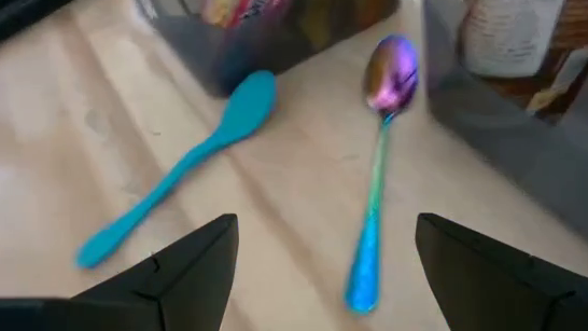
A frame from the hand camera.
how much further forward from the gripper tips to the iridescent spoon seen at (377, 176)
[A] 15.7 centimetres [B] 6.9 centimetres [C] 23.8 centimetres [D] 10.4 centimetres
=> D
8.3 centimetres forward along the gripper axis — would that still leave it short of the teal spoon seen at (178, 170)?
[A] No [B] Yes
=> B
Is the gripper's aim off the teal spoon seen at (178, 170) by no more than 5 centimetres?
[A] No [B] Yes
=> A
